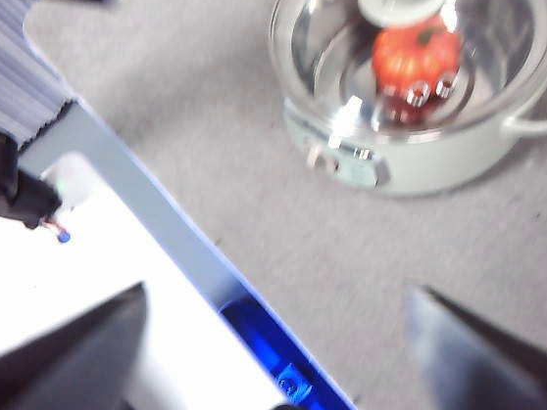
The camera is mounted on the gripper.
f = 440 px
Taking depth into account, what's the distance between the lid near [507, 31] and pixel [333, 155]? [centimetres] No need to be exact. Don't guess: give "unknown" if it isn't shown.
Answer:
It comes to 20 centimetres.
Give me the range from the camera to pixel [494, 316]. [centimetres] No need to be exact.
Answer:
Depth: 40 centimetres.
